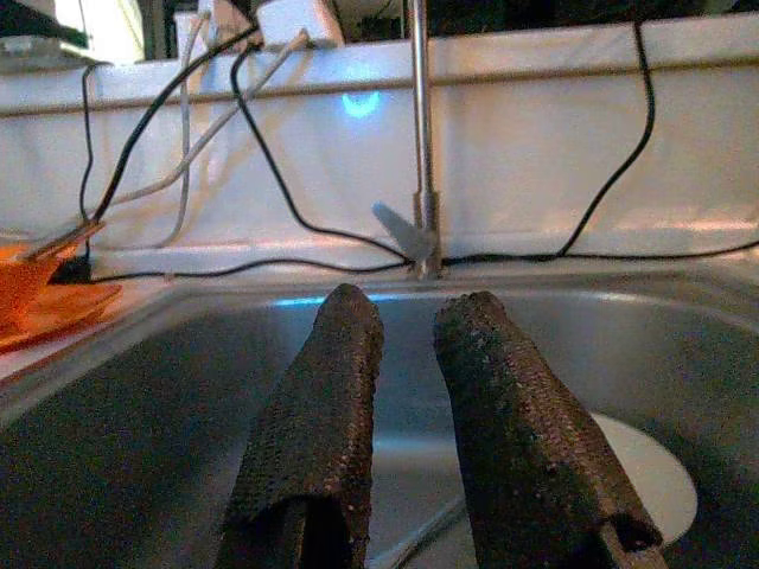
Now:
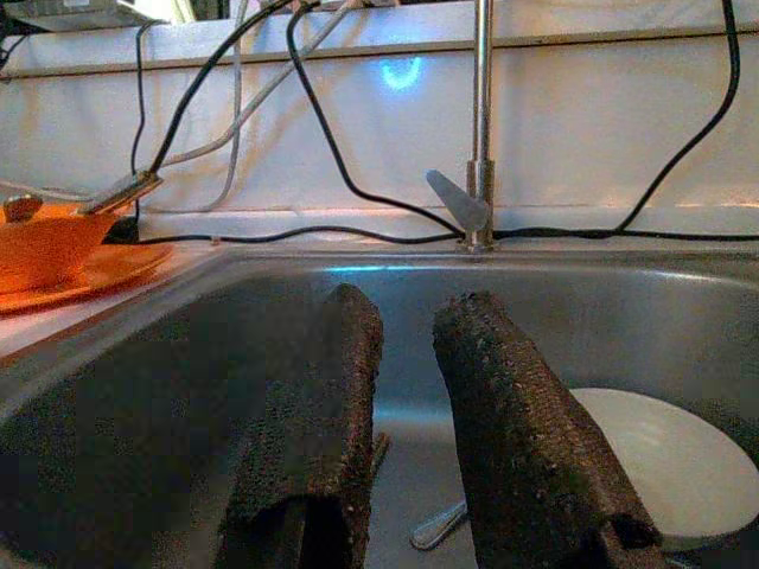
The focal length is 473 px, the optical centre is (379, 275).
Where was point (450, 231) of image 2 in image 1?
[399, 260]
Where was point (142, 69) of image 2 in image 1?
[89, 109]
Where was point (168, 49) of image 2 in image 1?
[115, 89]
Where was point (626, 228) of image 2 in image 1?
[568, 251]
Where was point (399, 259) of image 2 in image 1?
hidden
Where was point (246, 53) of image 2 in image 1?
[193, 92]
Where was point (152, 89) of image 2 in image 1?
[99, 128]
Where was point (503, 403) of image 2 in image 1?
on the gripper
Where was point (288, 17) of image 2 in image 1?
[233, 58]
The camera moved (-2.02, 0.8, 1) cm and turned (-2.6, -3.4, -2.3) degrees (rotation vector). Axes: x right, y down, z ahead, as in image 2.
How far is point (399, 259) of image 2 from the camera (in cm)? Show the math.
In image 1: hidden, so can't triangulate
Depth by eye: about 45.8 cm
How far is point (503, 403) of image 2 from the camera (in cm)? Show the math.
In image 1: it moves with the camera, so can't triangulate
Depth by eye: about 6.8 cm
